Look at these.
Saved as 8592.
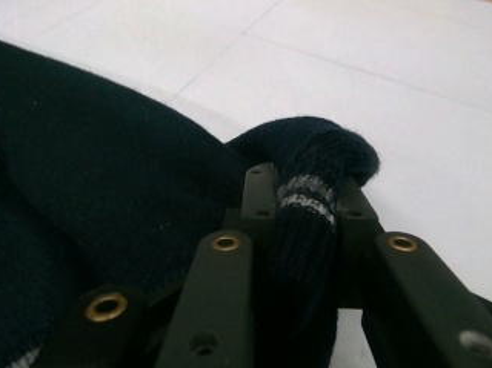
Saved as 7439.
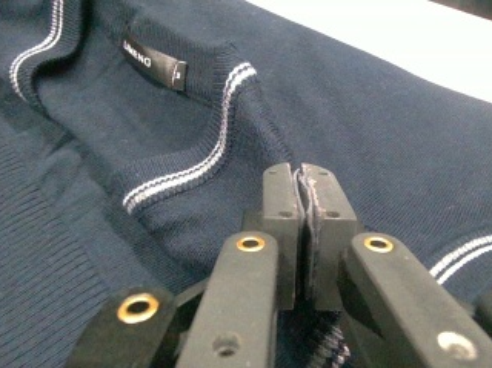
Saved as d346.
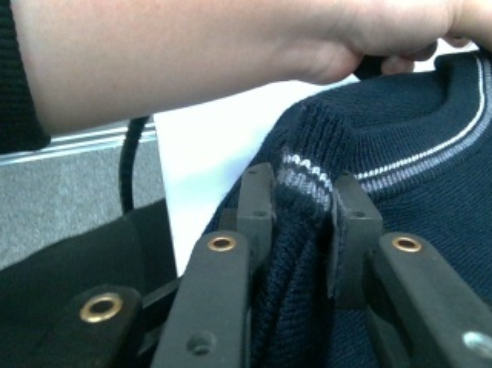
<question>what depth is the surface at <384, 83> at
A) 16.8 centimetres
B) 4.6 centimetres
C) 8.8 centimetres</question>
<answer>A) 16.8 centimetres</answer>
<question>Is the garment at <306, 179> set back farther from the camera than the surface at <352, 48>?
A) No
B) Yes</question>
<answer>A) No</answer>
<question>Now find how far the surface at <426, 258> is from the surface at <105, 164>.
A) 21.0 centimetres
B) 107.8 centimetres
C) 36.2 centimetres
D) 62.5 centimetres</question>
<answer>B) 107.8 centimetres</answer>
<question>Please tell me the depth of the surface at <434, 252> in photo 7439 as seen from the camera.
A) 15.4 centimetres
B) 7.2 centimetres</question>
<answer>A) 15.4 centimetres</answer>
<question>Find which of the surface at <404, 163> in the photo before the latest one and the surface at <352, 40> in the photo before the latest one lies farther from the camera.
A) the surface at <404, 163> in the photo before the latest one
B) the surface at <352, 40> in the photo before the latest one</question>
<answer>B) the surface at <352, 40> in the photo before the latest one</answer>
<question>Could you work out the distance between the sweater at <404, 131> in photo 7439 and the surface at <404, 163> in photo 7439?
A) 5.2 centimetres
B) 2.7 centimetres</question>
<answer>B) 2.7 centimetres</answer>
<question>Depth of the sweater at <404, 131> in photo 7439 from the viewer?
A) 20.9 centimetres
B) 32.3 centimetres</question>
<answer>A) 20.9 centimetres</answer>
